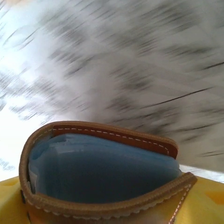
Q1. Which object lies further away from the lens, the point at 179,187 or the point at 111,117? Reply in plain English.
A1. It would be the point at 111,117.

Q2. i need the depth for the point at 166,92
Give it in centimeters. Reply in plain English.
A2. About 8.8 cm from the camera.

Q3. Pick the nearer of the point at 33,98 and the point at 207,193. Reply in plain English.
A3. The point at 207,193 is in front.

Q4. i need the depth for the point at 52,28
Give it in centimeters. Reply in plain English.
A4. Close to 8.8 cm.

